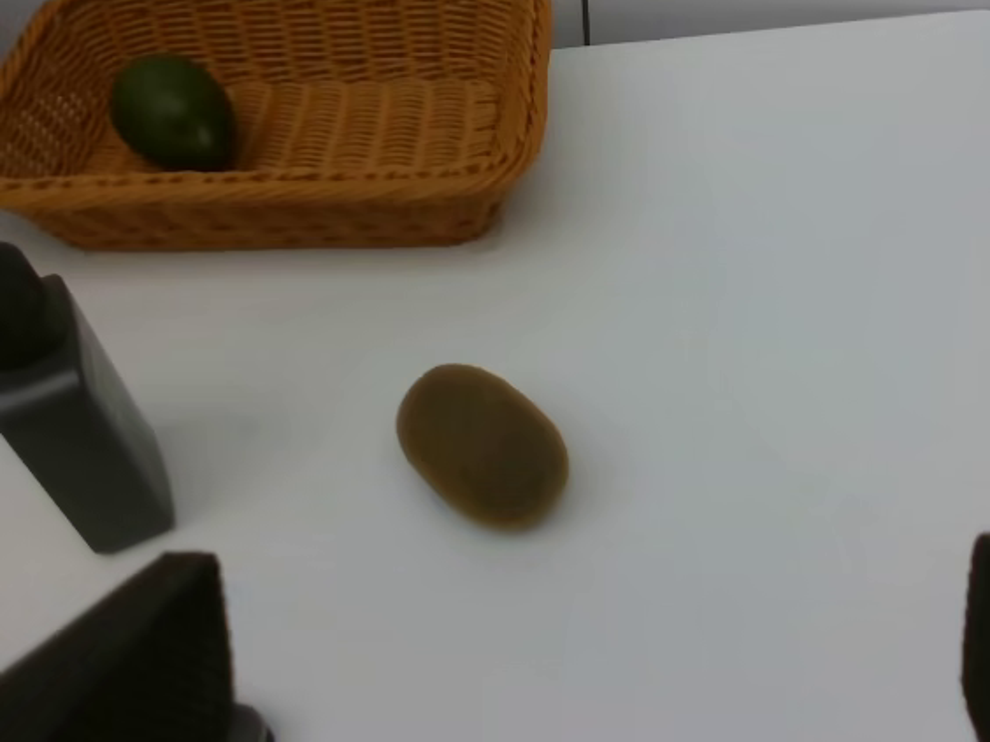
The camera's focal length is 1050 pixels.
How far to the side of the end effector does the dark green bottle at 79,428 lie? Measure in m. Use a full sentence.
With respect to the gripper tips, the lateral displacement of the dark green bottle at 79,428 is 0.176 m left.
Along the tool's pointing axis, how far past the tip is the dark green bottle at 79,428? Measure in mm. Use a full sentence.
The gripper's remaining advance to be level with the dark green bottle at 79,428 is 245 mm.
